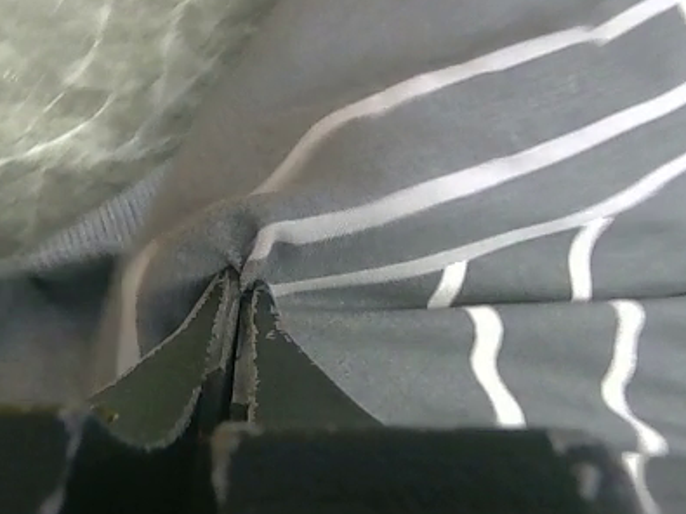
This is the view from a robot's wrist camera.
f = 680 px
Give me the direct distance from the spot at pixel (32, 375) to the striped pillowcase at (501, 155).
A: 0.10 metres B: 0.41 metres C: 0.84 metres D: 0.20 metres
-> D
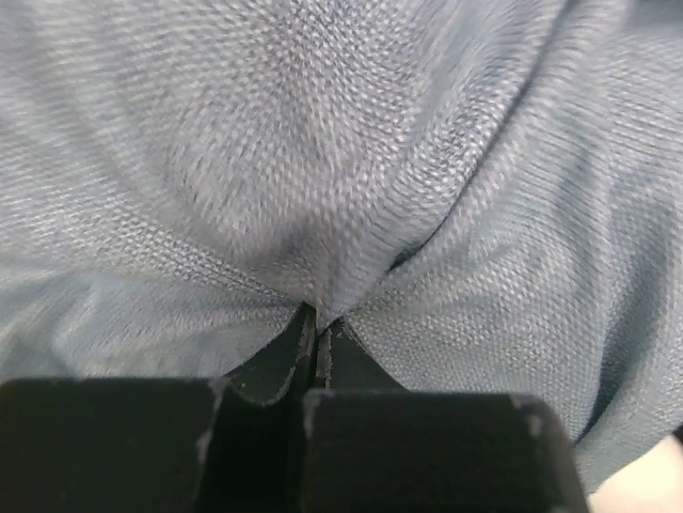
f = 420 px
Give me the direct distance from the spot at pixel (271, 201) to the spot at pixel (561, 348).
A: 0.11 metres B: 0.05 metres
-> A
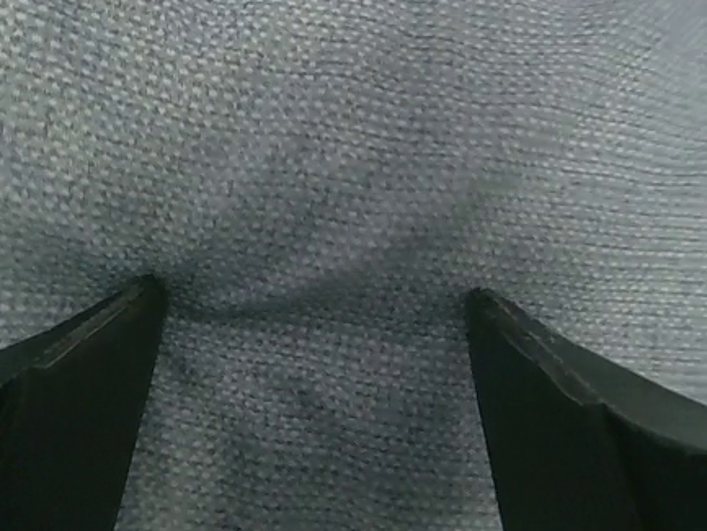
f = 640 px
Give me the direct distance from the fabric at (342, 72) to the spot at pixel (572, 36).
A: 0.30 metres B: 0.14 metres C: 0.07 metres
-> C
